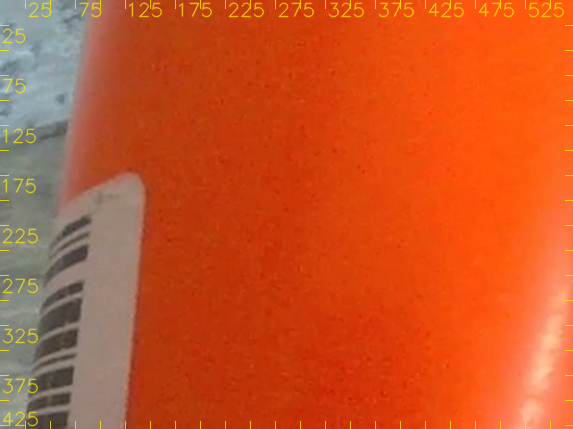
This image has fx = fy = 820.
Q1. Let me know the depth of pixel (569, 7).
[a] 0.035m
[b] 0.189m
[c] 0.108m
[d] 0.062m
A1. [d] 0.062m

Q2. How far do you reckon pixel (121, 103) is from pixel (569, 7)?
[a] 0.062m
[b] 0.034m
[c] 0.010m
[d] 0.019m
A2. [b] 0.034m

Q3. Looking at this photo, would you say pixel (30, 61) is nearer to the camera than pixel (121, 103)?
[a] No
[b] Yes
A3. [a] No

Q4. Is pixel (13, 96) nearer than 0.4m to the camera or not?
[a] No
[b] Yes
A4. [a] No

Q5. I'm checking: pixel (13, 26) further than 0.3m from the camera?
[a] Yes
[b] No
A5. [a] Yes

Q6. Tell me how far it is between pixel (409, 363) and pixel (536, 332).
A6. 0.009m

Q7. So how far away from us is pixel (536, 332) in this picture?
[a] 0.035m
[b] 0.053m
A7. [b] 0.053m

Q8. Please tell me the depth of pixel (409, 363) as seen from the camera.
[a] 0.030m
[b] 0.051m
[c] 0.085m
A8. [b] 0.051m

